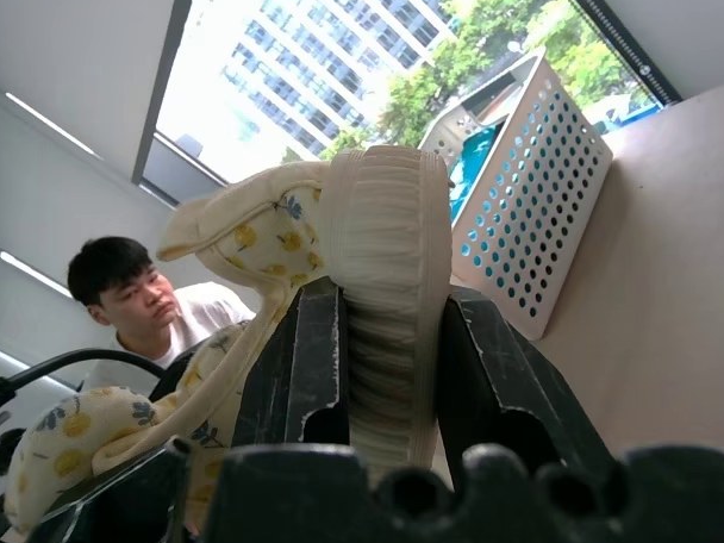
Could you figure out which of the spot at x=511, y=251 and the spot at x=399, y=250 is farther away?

the spot at x=511, y=251

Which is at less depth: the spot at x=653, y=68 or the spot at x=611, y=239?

the spot at x=611, y=239

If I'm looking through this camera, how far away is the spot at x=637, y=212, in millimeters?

about 393 mm

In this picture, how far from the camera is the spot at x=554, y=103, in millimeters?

about 441 mm

